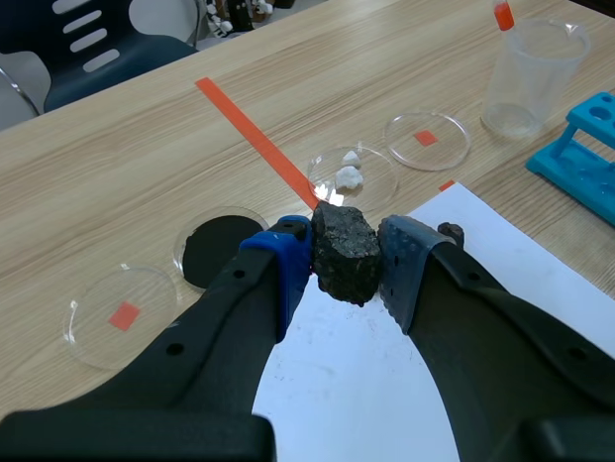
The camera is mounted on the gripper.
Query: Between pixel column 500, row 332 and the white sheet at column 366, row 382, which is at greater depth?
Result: The white sheet at column 366, row 382.
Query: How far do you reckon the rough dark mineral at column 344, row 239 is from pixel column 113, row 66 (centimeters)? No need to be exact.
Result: Approx. 105 cm.
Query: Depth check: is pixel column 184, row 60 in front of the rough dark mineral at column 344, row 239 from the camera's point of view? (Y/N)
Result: N.
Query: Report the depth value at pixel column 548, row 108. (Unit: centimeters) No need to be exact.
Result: Approx. 40 cm.
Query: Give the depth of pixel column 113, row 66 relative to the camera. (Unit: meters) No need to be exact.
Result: Approx. 0.98 m.
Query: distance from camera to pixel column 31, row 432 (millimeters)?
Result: Approx. 50 mm.
